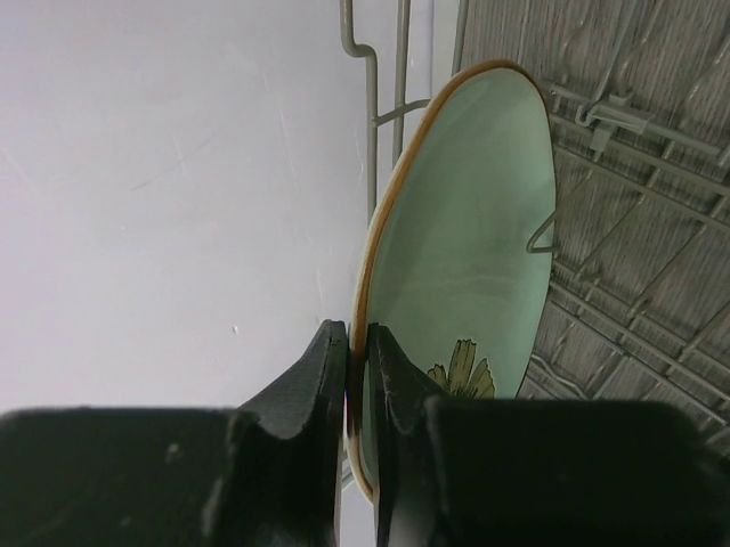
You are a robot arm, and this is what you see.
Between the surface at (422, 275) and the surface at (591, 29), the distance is 0.140 m.
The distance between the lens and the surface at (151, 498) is 0.030 m.
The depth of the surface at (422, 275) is 0.175 m.
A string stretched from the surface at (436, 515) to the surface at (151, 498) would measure 0.021 m.
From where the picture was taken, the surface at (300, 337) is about 0.364 m away.
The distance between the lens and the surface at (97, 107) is 0.197 m.
